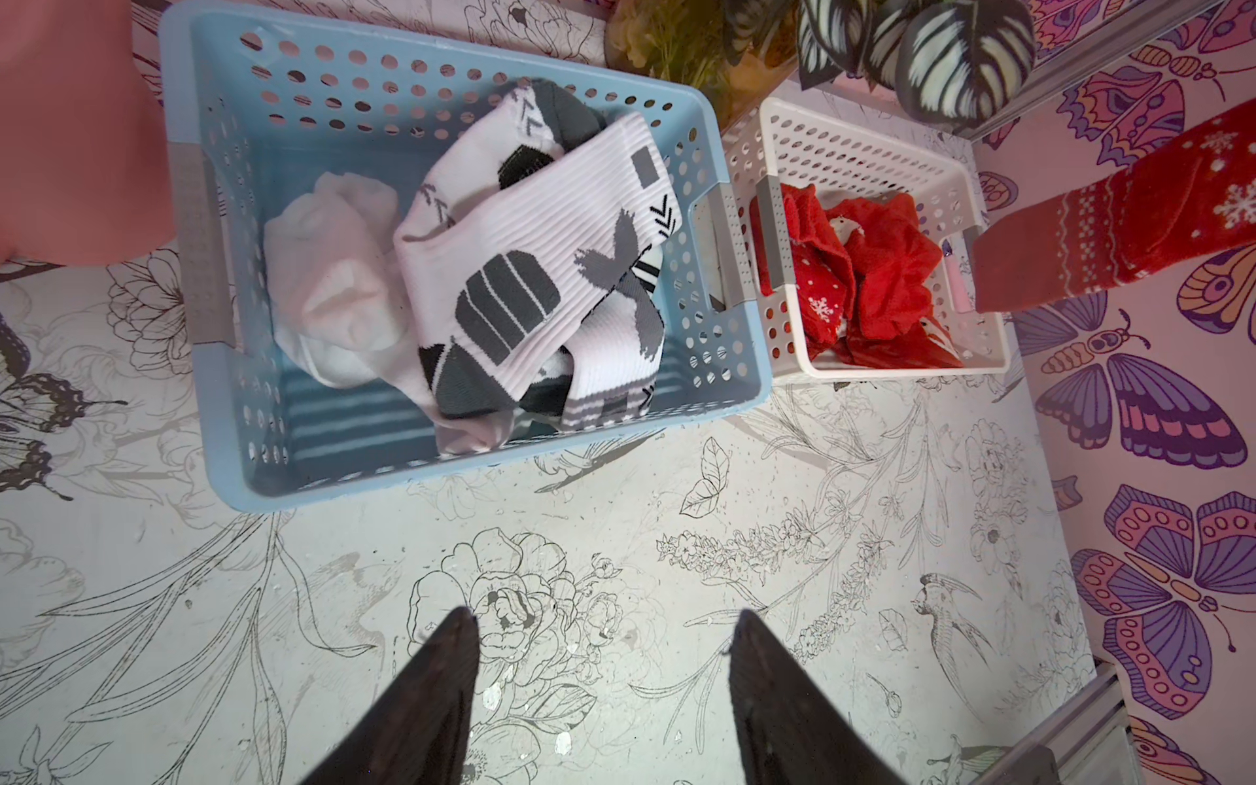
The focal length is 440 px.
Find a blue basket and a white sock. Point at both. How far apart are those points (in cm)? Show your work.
Blue basket: pixel (298, 96), depth ≈ 24.0 cm
White sock: pixel (504, 298), depth ≈ 23.1 cm
Difference in the image plane ≈ 15.5 cm
Depth difference = 24.0 − 23.1 = 0.9 cm
Distance = √(difference in the image plane² + depth difference²) = √(15.5² + 0.9²) = 15.5 cm
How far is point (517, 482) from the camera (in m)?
0.296
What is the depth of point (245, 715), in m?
0.222
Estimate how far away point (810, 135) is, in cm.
37.7
